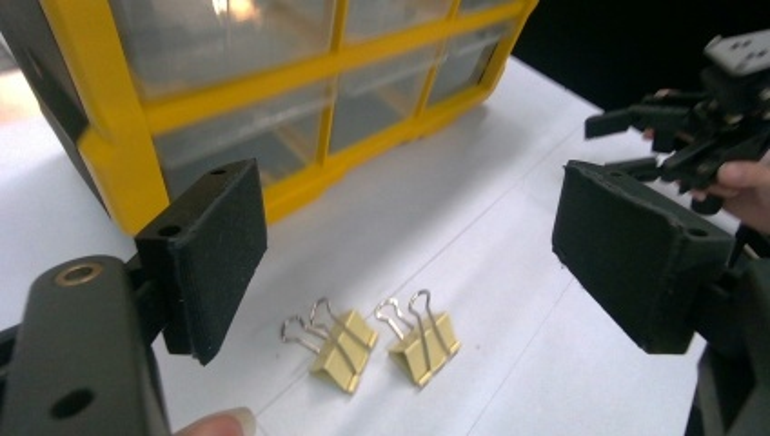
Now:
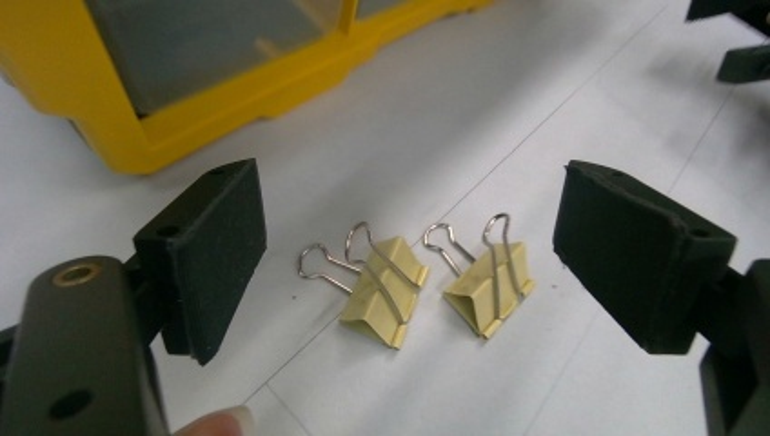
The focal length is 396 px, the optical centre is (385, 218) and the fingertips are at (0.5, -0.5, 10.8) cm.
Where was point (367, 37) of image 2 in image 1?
[338, 166]
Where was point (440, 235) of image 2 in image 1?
[389, 310]
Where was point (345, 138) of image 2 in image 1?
[320, 238]
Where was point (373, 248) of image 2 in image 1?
[332, 317]
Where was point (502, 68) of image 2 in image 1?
[444, 180]
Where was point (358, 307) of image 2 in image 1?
[321, 360]
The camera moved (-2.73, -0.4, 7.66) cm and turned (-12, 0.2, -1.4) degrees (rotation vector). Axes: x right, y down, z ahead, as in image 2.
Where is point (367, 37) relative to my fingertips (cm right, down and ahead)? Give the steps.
Same point in image 1: (338, 166)
Lens distortion: small
Without the rotation = (338, 166) rotated by (12, -0.2, 1.4) degrees = (337, 77)
Parallax in y = 77 - 37 = 40 px
Pixels from centre = 77 - 218 = -141 px
Depth = (focal length * move down - pixels from centre * move ahead) / parallax = (396 * (-0.4) - (-141) * 7.66) / 40 = (-158.4 - (-1080.06)) / 40 = 921.66 / 40 = 23.0 cm
Right of the camera = (x - centre x) * depth / focal length = (367 - 385) * 23.0 / 396 = -1.0 cm
Down from the camera = (y - centre y) * depth / focal length = (37 - 218) * 23.0 / 396 = -10.5 cm
From the fingertips = (right, down, depth) - fingertips = (-1.0, -10.5, 23.0) - (0.5, -0.5, 10.8) = (-1.5, -10.0, 12.2) cm
Between the fingers? no
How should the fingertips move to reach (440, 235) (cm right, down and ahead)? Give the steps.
Same point in image 1: (389, 310)
Lens distortion: small
Without the rotation = (389, 310) rotated by (12, -0.2, 1.4) degrees = (386, 226)
Parallax in x = 386 - 440 = -54 px
Pixels from centre = 386 - 385 = 1 px
Depth = (focal length * move right - pixels from centre * move ahead) / parallax = (396 * (-2.73) - 1 * 7.66) / (-54) = (-1081.08 - 7.66) / (-54) = -1088.74 / (-54) = 20.2 cm
Right of the camera = (x - centre x) * depth / focal length = (440 - 385) * 20.2 / 396 = 2.8 cm
Down from the camera = (y - centre y) * depth / focal length = (235 - 218) * 20.2 / 396 = 0.9 cm
From the fingertips = (right, down, depth) - fingertips = (2.8, 0.9, 20.2) - (0.5, -0.5, 10.8) = (2.3, 1.4, 9.4) cm
Between the fingers? no
